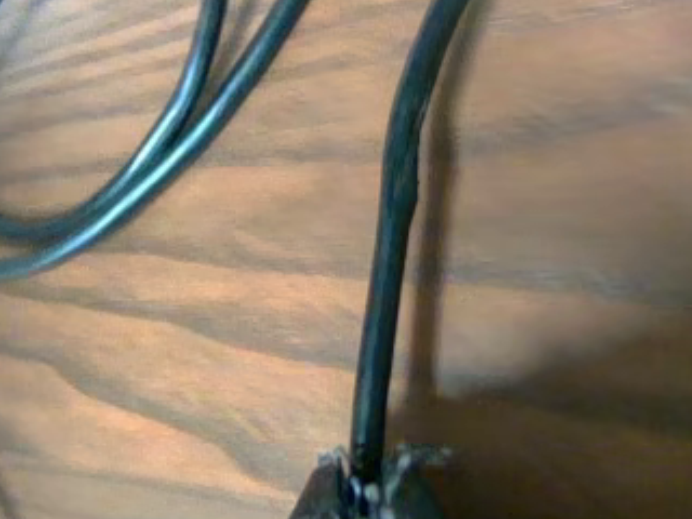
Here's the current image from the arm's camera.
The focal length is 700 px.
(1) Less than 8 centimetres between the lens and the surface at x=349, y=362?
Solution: No.
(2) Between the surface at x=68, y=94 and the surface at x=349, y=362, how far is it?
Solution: 9.4 centimetres.
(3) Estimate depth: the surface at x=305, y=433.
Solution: 10.4 centimetres.
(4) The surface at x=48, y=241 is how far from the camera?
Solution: 14.8 centimetres.
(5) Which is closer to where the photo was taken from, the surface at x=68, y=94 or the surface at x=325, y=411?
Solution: The surface at x=325, y=411.
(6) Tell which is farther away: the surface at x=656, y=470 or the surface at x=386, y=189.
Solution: The surface at x=386, y=189.
